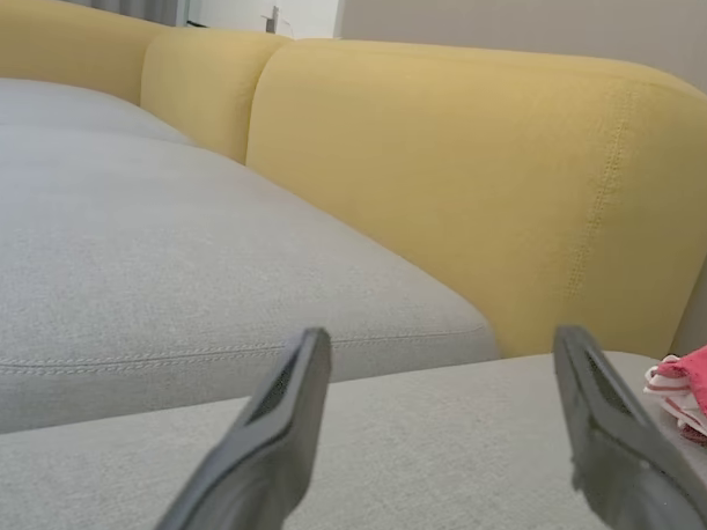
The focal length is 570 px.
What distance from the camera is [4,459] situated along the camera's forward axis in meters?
0.271

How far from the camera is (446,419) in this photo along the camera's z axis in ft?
1.132

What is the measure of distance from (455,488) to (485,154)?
1.909ft

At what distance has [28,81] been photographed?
7.166ft

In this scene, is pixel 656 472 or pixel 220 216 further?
pixel 220 216

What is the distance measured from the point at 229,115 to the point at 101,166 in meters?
0.707

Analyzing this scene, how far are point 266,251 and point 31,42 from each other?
2154mm

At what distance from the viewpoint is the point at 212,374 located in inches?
18.96

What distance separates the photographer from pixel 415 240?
886 mm

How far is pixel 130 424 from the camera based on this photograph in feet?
1.064

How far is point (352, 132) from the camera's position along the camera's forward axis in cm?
108.9

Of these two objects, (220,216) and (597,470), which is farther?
(220,216)

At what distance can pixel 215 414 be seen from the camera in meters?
0.342

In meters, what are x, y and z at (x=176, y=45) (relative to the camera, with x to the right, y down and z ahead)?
(-0.603, -0.758, 2.101)

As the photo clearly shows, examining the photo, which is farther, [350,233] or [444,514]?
[350,233]

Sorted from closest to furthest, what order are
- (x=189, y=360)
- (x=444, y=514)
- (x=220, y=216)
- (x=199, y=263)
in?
(x=444, y=514) < (x=189, y=360) < (x=199, y=263) < (x=220, y=216)

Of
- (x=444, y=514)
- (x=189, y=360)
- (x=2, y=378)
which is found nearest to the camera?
(x=444, y=514)

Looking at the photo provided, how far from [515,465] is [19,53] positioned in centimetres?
258.7

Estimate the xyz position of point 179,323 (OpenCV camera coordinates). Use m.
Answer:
(-0.144, 0.050, 0.498)

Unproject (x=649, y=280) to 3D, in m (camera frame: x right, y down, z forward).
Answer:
(0.387, 0.019, 0.696)

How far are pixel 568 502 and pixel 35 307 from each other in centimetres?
42.2

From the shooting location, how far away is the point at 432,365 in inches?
23.50

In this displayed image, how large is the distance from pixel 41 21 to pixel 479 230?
2.216m
